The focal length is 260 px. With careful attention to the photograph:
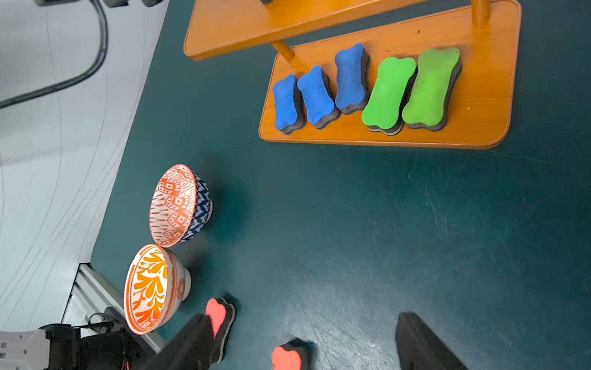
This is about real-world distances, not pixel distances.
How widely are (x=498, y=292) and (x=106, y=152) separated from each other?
779mm

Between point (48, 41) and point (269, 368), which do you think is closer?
point (269, 368)

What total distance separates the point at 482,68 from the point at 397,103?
81 mm

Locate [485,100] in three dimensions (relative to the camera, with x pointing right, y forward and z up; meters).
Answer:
(0.174, 0.240, 0.072)

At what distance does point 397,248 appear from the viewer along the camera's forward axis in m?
0.260

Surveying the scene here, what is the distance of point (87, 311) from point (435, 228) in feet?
2.340

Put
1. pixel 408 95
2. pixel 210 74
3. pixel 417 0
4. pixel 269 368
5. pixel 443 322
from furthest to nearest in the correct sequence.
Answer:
pixel 210 74
pixel 269 368
pixel 408 95
pixel 443 322
pixel 417 0

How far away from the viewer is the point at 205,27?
0.273 m

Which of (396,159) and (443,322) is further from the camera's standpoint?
(396,159)

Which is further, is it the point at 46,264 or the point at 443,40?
the point at 46,264

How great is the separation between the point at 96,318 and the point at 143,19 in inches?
26.04

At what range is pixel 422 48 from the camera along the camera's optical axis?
0.285 meters

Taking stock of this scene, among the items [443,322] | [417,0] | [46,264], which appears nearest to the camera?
[417,0]

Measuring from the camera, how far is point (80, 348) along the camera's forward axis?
1.303ft

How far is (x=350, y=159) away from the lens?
0.311m

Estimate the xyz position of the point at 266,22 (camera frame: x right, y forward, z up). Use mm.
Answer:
(-25, 223, 129)

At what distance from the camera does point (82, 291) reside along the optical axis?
2.021ft

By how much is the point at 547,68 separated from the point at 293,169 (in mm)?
264

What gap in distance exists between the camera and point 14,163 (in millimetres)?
529

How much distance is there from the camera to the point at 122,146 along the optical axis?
2.191 ft

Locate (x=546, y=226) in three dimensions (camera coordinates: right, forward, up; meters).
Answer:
(0.195, 0.205, -0.030)

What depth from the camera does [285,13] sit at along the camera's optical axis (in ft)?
0.696

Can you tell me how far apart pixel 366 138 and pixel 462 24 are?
141 mm
